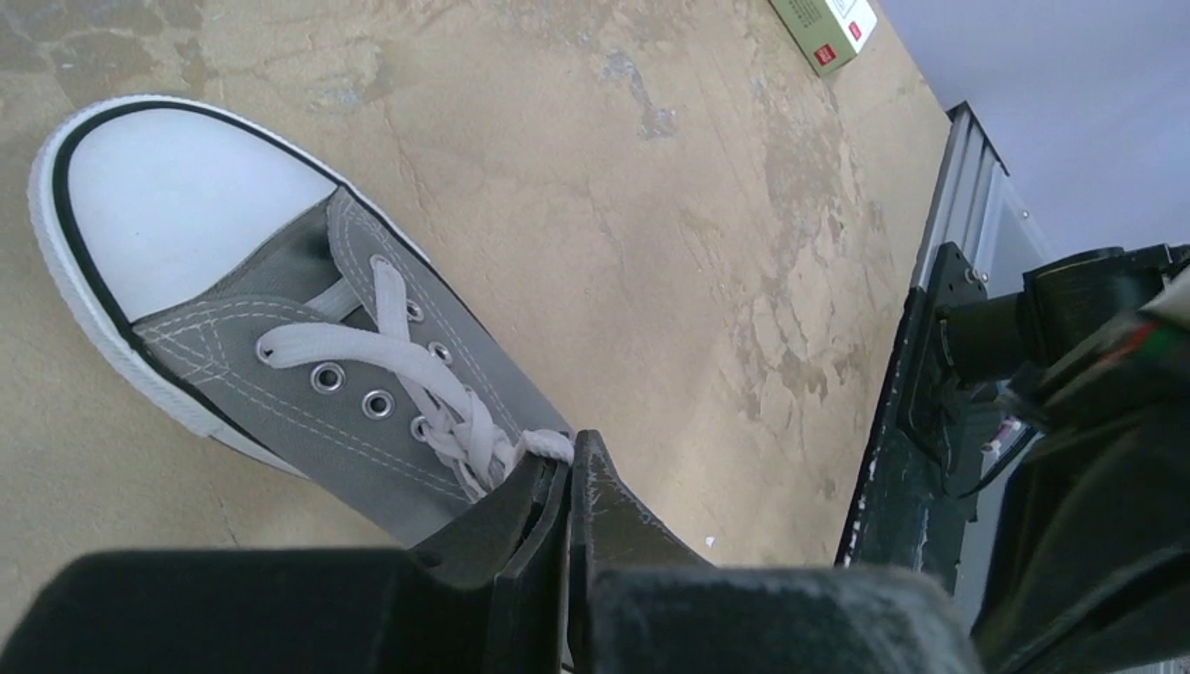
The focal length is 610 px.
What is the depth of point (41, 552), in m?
0.161
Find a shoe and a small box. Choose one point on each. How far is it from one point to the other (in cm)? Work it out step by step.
Shoe: at (258, 298), depth ~ 16.3 cm
Small box: at (837, 42), depth ~ 44.0 cm
Offset across the image ~ 33.7 cm
Depth offset = 44.0 - 16.3 = 27.7 cm
Distance = sqrt(offset across the image**2 + depth offset**2) = sqrt(33.7**2 + 27.7**2) = 43.6 cm
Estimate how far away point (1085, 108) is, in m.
0.567
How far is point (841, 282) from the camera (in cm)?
42.5
